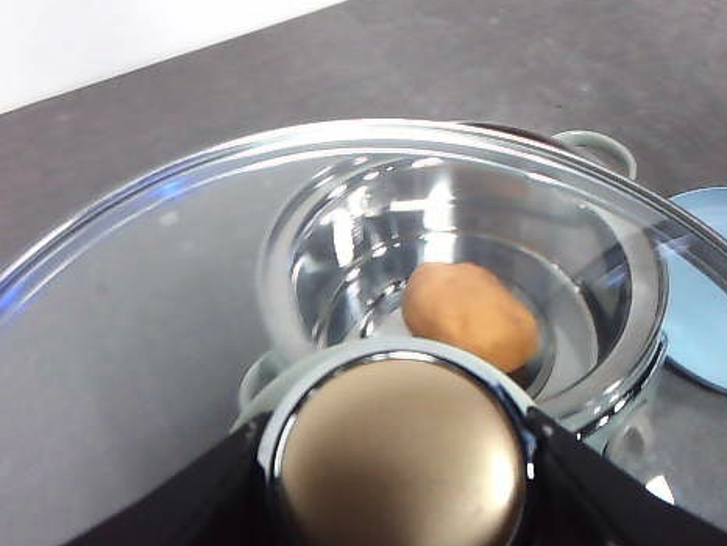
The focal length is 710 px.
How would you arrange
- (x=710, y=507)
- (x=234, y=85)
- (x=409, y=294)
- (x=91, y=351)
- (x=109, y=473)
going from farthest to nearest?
(x=234, y=85), (x=91, y=351), (x=109, y=473), (x=710, y=507), (x=409, y=294)

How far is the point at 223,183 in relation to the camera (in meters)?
0.197

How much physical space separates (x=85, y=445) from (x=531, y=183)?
0.413m

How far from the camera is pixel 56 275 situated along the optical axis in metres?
0.176

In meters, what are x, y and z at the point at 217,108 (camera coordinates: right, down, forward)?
(-0.152, -0.173, 0.757)

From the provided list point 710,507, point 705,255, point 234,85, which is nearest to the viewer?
point 705,255

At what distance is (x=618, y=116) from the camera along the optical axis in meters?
0.686

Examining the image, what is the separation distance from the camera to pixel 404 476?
0.334 ft

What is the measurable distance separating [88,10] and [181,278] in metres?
0.336

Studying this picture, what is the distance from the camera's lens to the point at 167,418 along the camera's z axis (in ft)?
1.681

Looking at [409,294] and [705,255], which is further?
[409,294]

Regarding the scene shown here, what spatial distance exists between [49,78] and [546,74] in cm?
52.1

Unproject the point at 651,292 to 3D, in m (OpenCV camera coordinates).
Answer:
(0.163, 0.011, 0.395)

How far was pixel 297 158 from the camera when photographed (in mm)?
203

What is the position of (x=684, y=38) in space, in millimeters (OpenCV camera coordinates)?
(343, -251, 752)

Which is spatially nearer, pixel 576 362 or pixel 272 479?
pixel 272 479

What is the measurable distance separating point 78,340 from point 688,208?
0.507 meters

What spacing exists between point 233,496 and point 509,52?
742 millimetres

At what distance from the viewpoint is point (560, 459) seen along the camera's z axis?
4.11 inches

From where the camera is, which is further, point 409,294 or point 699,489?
point 699,489

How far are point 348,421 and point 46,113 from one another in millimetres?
777

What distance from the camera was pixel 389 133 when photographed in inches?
7.90

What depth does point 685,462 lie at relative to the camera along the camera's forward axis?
1.512ft
